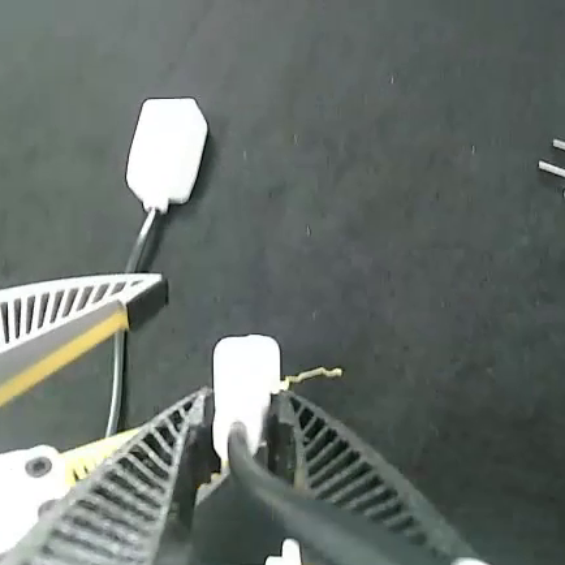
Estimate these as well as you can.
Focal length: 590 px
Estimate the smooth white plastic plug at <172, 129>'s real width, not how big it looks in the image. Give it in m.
Maybe 0.034 m.
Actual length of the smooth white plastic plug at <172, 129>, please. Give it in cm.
around 5.4 cm
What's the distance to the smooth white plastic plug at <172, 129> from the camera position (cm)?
Close to 28.2 cm.
